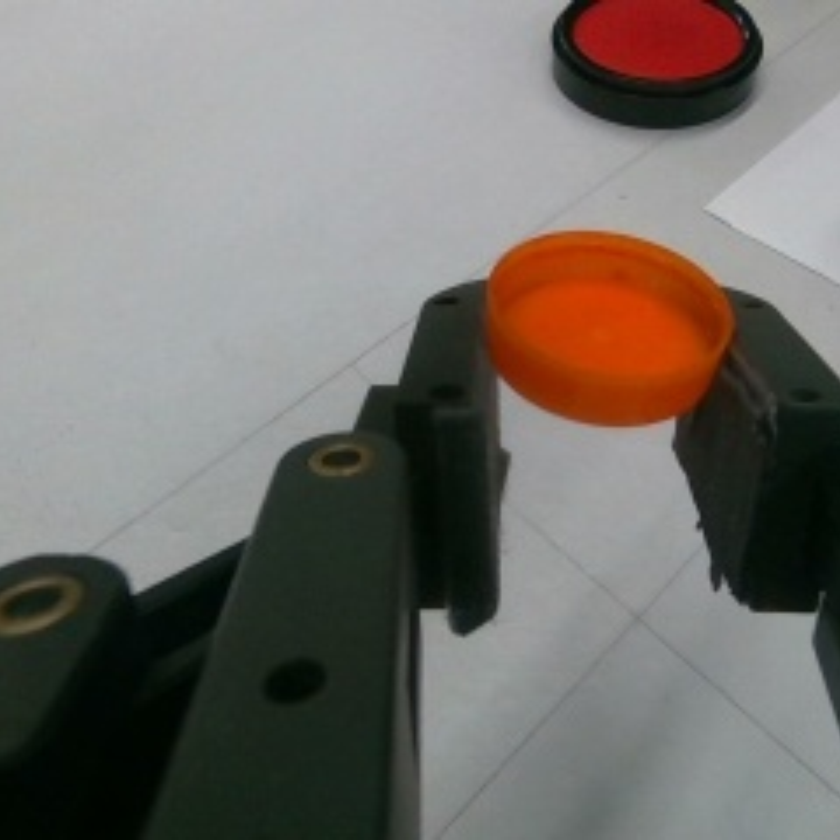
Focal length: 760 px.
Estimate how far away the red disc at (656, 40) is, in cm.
24.9
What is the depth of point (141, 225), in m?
0.21
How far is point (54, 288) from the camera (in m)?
0.20
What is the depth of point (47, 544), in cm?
15.7
